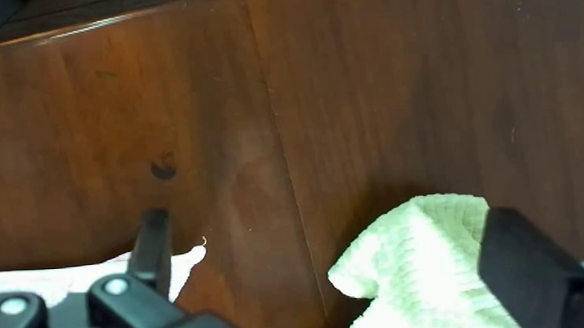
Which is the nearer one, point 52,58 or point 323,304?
point 52,58

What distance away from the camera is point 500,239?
157mm

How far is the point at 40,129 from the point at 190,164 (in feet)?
0.372

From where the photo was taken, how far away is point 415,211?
17.70 inches

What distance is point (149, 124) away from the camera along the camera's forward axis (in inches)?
16.63

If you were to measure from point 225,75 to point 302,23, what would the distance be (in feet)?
0.247

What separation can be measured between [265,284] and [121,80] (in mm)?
201

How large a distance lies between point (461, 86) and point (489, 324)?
0.200m

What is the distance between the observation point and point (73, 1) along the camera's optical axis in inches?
43.68

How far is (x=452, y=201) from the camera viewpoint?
1.593ft

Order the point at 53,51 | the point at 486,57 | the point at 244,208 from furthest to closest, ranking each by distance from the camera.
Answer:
the point at 486,57
the point at 244,208
the point at 53,51

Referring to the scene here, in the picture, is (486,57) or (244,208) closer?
(244,208)

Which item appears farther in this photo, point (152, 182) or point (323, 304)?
point (323, 304)

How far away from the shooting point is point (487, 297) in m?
0.465

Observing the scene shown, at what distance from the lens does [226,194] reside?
0.453 metres

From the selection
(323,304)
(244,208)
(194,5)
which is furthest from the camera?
(323,304)

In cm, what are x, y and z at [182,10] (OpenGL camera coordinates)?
(-8.2, 11.4, -42.2)

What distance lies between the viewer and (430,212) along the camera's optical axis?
46.0cm

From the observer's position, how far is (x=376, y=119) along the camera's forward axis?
1.635 ft

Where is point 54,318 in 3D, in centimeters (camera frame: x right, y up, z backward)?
(-4.6, -3.0, -10.8)

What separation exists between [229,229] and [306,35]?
0.546 ft

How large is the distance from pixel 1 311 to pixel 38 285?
1.057 feet

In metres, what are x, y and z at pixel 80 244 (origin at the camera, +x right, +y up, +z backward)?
(-0.156, -0.060, -0.412)
